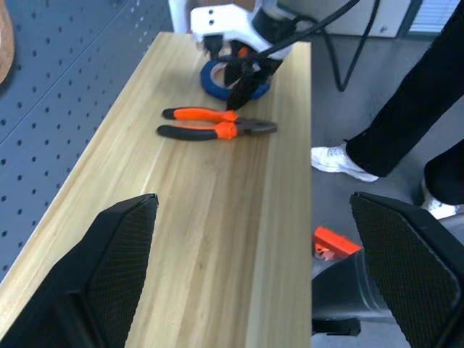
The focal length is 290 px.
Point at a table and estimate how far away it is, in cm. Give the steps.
Location: (218, 217)
Opposite edges: (60, 190), (310, 190)
Span in the image = 310 - 60 = 250 px
Actual span: about 28.4 cm
Depth = focal length * actual span / span in the image = 290 * 28.4 / 250 = 32.9 cm
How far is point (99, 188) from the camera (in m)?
0.326
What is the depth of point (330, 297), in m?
0.431
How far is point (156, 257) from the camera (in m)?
0.281
